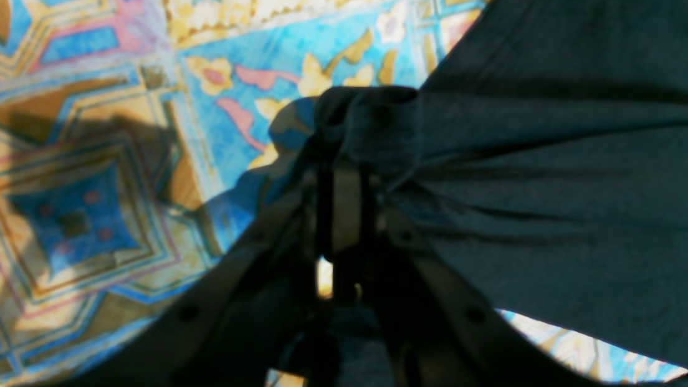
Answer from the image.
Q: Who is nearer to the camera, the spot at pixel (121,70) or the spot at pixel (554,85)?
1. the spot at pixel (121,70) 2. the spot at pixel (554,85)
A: 1. the spot at pixel (121,70)
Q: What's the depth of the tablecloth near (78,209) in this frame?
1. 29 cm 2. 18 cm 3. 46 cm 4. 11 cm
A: 4. 11 cm
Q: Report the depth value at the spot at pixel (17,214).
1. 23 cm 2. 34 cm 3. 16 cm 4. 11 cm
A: 4. 11 cm
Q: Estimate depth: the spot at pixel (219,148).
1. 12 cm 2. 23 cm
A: 1. 12 cm
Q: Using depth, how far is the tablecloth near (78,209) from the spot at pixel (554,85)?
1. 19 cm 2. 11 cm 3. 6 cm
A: 1. 19 cm
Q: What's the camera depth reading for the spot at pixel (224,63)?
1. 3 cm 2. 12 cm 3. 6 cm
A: 2. 12 cm
